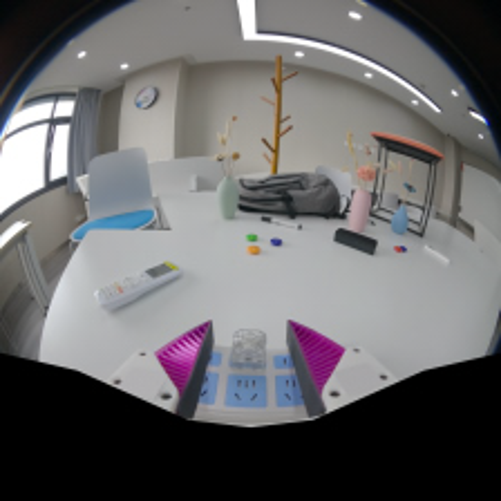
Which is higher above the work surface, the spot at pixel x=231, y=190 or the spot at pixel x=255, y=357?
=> The spot at pixel x=231, y=190
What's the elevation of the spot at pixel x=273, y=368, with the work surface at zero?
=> 2.9 cm
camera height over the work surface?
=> 20.7 cm
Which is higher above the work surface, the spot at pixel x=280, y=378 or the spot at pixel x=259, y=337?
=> The spot at pixel x=259, y=337
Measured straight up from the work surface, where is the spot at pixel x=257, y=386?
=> 2.9 cm
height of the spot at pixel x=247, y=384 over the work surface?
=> 2.9 cm
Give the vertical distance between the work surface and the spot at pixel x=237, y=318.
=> 0.0 cm
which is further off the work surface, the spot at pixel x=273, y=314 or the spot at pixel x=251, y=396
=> The spot at pixel x=251, y=396
